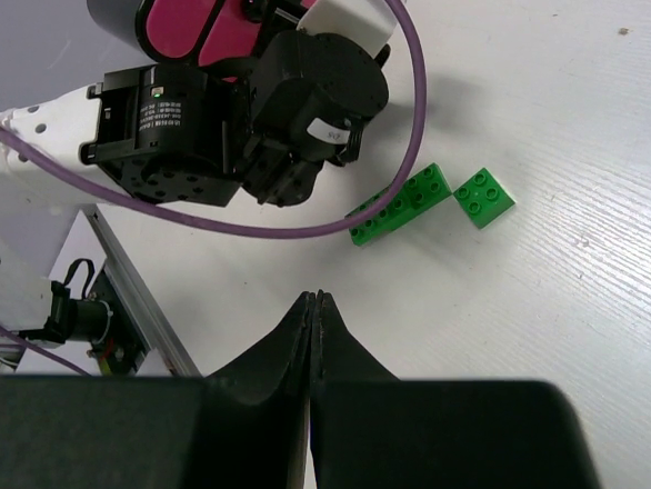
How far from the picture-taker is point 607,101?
30.4cm

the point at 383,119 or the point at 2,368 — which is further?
the point at 2,368

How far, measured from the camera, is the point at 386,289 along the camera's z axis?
385mm

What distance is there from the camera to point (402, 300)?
14.63 inches

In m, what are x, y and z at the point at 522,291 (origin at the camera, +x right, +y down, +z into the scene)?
(0.143, 0.034, 0.311)

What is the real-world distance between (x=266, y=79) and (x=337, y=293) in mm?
226

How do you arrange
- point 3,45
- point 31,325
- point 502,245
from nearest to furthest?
point 502,245
point 31,325
point 3,45

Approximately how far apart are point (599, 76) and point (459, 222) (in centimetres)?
14.5

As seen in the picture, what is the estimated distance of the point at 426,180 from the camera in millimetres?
372

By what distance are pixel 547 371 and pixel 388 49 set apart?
0.265 metres

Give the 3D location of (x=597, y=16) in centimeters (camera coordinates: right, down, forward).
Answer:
(20.4, -17.2, 32.2)

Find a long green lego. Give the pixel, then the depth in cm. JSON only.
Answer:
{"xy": [400, 206], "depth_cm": 37.0}

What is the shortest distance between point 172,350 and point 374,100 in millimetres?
450

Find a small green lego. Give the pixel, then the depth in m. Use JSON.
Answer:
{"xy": [483, 196], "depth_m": 0.327}

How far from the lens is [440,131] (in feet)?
1.268

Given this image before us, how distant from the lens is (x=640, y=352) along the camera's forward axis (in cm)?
25.8

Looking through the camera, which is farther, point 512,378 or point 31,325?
point 31,325

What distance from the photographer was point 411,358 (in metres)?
0.354

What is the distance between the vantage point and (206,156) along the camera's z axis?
26.7cm
